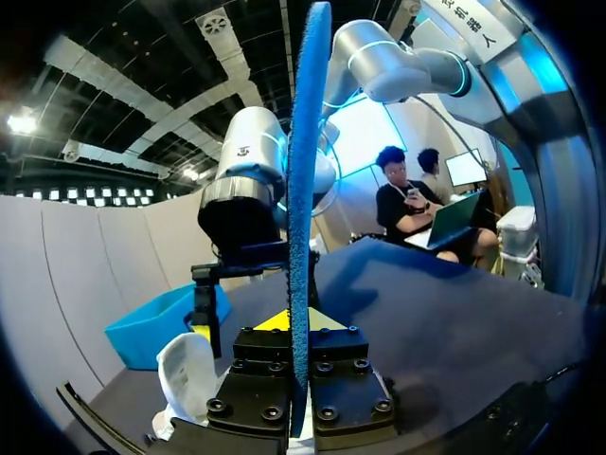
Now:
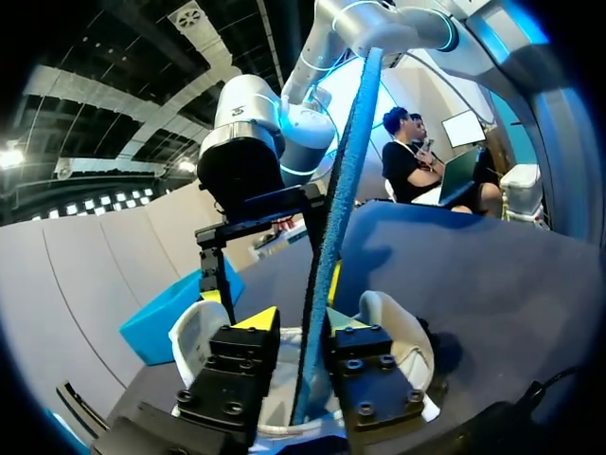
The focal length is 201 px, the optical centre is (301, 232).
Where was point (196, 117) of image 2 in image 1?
[207, 126]
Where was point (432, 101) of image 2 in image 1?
[438, 138]
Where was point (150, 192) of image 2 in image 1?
[151, 193]
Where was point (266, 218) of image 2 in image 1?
[258, 266]
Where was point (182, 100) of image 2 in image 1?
[195, 106]
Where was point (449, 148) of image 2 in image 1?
[450, 186]
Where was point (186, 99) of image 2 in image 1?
[199, 106]
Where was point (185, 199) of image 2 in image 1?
[184, 209]
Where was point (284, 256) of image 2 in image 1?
[274, 283]
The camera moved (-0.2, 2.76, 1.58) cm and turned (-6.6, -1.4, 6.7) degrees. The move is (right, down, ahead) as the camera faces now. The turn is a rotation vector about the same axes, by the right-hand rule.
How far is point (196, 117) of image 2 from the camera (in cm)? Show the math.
In image 1: (207, 126)
Lens distortion: too large to triangulate
Depth by eye: about 435.2 cm
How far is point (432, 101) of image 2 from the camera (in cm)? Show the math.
In image 1: (438, 138)
Lens distortion: too large to triangulate
Depth by eye: about 175.0 cm
